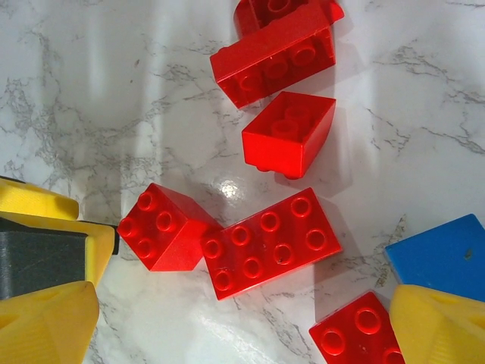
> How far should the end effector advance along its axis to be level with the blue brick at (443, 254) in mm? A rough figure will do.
14 mm ahead.
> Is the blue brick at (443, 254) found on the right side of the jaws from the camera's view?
yep
